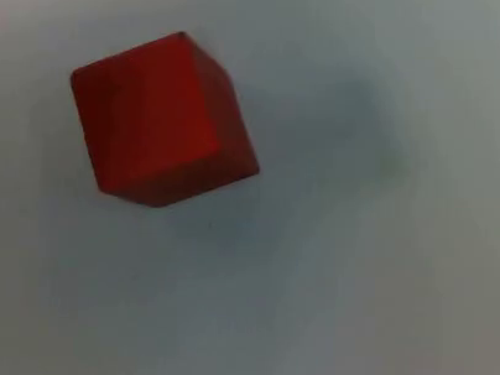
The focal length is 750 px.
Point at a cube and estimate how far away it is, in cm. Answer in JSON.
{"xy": [163, 119], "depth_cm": 28.3}
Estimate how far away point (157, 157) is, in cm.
28.0
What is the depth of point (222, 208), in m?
0.328
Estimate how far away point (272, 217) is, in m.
0.323
